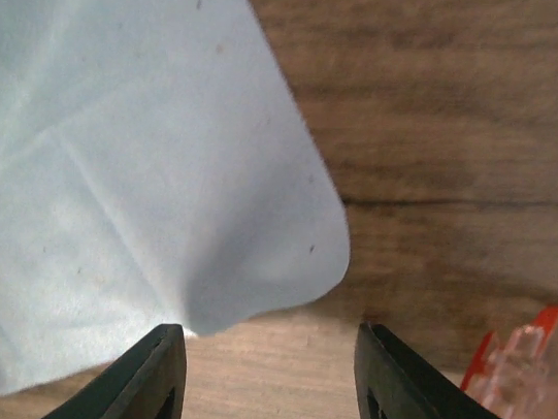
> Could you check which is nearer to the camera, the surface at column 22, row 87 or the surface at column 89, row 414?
The surface at column 89, row 414
